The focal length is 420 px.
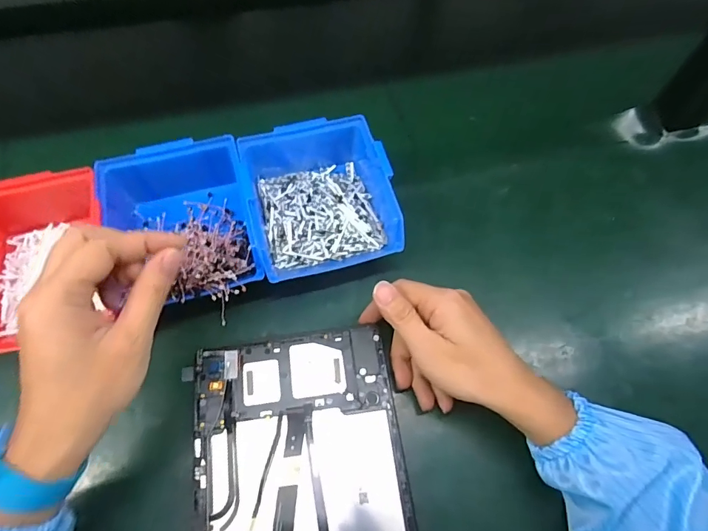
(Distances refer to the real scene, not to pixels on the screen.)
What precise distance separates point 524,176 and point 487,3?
0.381 metres

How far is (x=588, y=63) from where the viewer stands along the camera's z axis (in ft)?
1.891

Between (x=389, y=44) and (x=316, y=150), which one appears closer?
(x=316, y=150)

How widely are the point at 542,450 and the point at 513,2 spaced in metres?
0.662

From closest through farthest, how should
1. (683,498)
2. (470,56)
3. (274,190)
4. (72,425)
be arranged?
(72,425) < (683,498) < (274,190) < (470,56)

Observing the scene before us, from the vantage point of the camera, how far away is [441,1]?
66.3 centimetres

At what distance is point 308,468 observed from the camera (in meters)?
0.310

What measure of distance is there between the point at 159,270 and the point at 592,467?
301 mm

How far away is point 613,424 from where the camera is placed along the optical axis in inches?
11.40

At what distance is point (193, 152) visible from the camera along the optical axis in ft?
1.253

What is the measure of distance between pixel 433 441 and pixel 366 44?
643 millimetres

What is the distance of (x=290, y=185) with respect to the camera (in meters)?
0.427

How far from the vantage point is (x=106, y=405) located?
9.44 inches

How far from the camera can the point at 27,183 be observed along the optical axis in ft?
1.142

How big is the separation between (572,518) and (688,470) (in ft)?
0.280

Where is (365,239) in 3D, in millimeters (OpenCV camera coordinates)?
(11, -24, 393)

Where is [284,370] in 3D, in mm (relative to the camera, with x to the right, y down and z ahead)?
(-56, 84, 339)

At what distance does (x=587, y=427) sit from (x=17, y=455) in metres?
0.343

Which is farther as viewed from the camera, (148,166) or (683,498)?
(148,166)

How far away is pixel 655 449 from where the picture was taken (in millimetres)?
274

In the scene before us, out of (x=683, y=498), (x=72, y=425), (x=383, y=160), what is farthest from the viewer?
(x=383, y=160)

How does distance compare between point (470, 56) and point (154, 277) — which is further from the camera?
point (470, 56)

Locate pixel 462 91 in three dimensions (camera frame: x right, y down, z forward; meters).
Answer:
(0.138, -0.223, 0.542)
